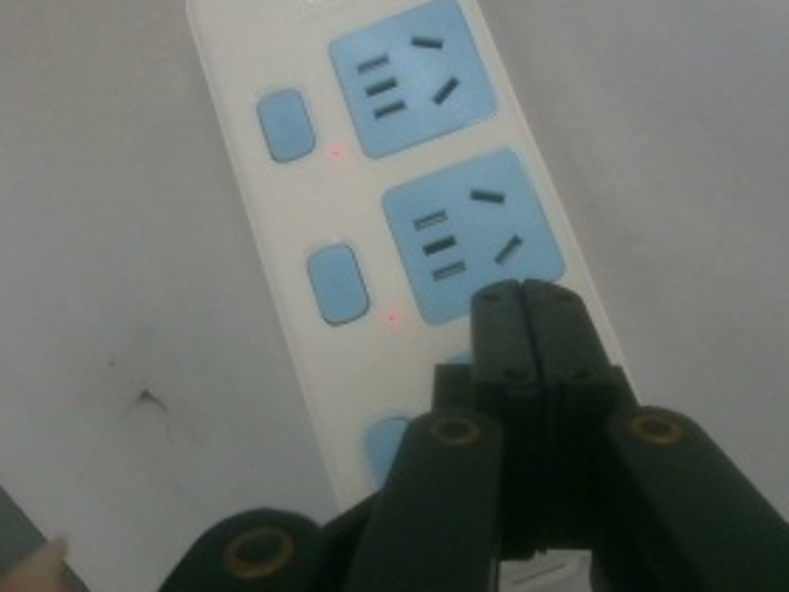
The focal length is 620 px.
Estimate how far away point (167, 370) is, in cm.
16.7
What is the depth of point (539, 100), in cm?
17.2
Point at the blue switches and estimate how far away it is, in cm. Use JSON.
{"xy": [336, 283], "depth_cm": 13.9}
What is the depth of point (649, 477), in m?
0.06
